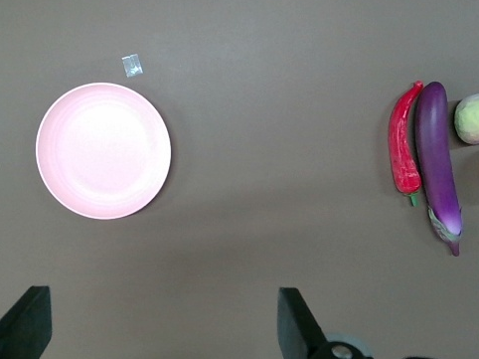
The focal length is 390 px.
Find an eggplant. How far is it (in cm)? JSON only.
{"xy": [430, 120], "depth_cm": 52.2}
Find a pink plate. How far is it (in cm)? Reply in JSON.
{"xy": [103, 146], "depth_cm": 56.9}
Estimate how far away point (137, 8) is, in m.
0.561
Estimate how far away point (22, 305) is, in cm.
13.1
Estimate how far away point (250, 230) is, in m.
0.578
